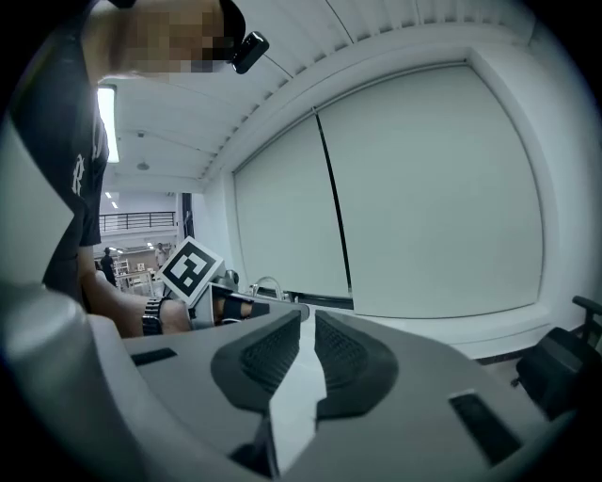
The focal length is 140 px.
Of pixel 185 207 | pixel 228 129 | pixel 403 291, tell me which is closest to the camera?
pixel 403 291

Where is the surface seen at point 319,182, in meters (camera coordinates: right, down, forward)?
(0.147, -0.599, 1.370)

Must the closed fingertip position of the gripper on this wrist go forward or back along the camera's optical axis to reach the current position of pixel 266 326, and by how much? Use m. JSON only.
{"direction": "back", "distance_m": 0.025}

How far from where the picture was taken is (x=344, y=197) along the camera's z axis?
4.039 ft

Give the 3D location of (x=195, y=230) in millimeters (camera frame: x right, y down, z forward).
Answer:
(-3061, -308, 3370)

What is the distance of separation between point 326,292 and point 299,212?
3.002 feet

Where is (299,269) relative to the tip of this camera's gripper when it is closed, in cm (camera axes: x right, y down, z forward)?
(-5.4, 27.7, 150.8)

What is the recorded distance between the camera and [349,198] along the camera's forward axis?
1207 mm

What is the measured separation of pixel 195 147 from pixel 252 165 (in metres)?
0.993

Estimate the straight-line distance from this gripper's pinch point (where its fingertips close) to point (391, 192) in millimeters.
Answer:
1210

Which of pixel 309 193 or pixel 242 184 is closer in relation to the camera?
pixel 309 193

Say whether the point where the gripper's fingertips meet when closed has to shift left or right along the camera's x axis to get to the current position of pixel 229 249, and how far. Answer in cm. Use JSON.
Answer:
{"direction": "left", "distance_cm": 126.5}

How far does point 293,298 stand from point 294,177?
146.9cm

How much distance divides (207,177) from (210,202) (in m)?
0.567

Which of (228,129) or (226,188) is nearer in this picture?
(228,129)

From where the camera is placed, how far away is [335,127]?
1200mm

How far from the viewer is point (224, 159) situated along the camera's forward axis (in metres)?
2.012

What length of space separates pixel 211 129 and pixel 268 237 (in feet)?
5.709

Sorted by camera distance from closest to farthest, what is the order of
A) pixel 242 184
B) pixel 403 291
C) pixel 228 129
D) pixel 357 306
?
pixel 403 291
pixel 357 306
pixel 228 129
pixel 242 184

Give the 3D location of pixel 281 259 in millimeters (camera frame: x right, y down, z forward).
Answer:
(-294, 231, 1769)

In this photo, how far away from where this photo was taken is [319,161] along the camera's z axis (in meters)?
1.345

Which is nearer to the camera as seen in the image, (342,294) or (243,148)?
(342,294)

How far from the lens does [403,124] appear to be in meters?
0.837

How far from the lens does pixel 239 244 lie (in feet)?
7.582

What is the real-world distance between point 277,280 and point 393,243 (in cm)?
146.0

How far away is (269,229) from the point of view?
1.847 m

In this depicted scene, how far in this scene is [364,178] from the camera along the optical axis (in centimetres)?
111.0
